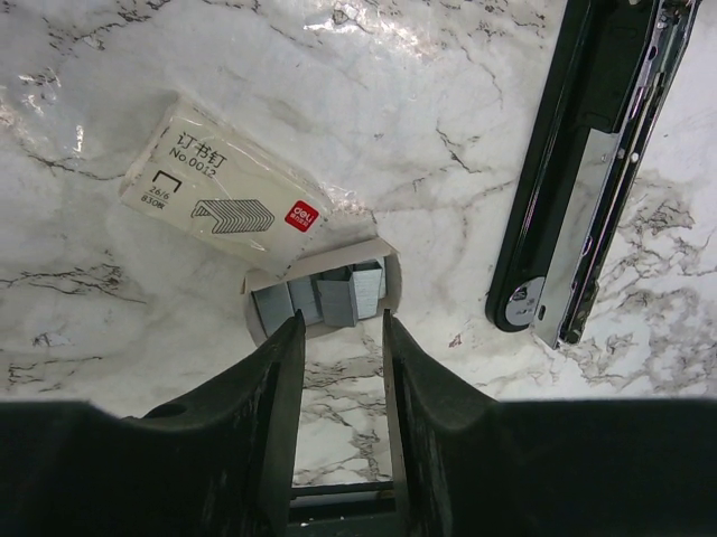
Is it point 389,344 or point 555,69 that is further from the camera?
point 555,69

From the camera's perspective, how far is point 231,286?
0.16m

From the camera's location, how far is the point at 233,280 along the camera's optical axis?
0.524ft

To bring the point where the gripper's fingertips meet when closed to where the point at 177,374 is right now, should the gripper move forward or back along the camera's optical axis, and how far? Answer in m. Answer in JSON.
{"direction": "forward", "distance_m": 0.023}

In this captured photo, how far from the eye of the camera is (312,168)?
0.15 meters

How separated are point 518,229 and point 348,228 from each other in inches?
3.01

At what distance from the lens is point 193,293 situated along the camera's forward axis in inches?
6.15

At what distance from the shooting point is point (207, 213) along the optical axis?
12.7cm

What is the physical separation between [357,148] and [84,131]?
0.08 metres

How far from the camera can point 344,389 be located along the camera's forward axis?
21.1cm

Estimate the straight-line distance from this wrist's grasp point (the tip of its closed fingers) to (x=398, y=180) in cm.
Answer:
5.8

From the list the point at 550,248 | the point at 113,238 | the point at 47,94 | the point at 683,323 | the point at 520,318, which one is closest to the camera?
the point at 47,94

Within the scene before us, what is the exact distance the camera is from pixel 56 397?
0.519 ft

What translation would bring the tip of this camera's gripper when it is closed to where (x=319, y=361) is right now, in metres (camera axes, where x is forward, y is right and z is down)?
(0.047, -0.012, 0.021)

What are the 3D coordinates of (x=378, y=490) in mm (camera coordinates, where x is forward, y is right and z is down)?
(270, 10, 136)

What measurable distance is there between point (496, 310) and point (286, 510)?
0.14 meters

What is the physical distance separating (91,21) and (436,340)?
179 mm

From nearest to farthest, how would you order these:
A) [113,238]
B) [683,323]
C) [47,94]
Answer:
[47,94]
[113,238]
[683,323]

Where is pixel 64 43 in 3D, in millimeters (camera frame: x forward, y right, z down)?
(108, -74, -57)

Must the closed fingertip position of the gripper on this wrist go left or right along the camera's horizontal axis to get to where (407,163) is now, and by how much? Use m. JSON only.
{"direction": "right", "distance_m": 0.023}

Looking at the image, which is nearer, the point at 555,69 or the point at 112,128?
the point at 112,128

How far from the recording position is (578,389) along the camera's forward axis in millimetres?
296

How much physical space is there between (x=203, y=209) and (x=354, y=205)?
56 millimetres

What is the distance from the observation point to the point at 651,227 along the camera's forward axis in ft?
0.77

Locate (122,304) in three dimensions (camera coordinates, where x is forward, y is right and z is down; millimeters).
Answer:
(149, -81, 12)

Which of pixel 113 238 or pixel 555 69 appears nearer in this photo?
pixel 113 238

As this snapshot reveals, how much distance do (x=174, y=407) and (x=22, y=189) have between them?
0.290ft
